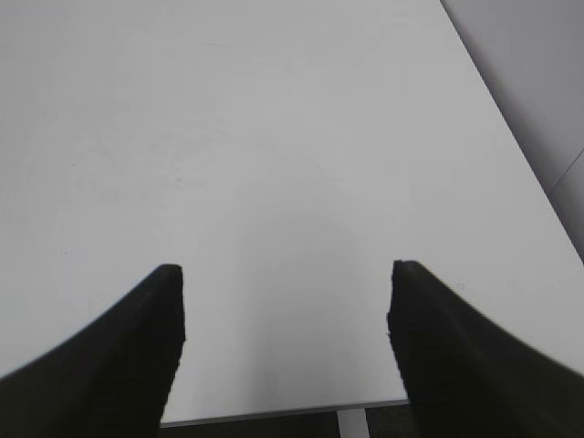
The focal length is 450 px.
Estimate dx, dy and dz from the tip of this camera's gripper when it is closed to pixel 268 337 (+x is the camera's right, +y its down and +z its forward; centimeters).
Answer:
(-1.9, 8.0, 23.0)

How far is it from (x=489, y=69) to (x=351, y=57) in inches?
6.79

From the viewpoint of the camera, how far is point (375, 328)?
1.182 feet

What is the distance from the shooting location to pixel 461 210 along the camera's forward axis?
0.434 metres

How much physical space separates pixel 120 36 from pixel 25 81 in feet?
0.412

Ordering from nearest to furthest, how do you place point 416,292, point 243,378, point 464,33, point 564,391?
1. point 564,391
2. point 416,292
3. point 243,378
4. point 464,33

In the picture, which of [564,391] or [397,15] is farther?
[397,15]

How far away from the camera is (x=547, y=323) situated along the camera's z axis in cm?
36.9

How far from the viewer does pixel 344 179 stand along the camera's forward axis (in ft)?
1.476

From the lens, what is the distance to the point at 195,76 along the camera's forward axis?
0.530 meters

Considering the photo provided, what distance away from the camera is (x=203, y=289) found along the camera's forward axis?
37.1cm

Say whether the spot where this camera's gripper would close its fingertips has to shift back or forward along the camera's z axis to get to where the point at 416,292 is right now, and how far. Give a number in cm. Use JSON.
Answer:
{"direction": "back", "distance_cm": 2.1}

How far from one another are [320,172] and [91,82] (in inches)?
11.15

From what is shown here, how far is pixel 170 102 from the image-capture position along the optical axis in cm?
50.1

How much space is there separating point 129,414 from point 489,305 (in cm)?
35.4

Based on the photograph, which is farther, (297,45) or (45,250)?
(297,45)

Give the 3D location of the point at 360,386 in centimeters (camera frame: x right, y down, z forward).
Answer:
(4.9, 13.7, 33.3)

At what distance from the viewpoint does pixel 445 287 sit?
0.335ft

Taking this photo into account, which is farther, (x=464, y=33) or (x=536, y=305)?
(x=464, y=33)

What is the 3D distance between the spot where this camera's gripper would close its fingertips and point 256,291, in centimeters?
25.8

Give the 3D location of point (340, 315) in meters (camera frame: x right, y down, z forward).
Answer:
(0.038, 0.092, 0.365)

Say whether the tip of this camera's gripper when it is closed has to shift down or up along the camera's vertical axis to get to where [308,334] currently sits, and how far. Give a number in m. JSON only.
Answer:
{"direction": "down", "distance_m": 0.079}

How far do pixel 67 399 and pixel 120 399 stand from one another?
0.053ft

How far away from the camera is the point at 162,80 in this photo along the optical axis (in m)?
0.522

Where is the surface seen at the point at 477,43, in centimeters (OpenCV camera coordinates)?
(23.7, -20.5, 58.3)

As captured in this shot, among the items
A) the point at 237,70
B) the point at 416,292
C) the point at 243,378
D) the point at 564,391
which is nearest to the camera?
the point at 564,391

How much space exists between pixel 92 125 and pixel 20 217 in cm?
12.2
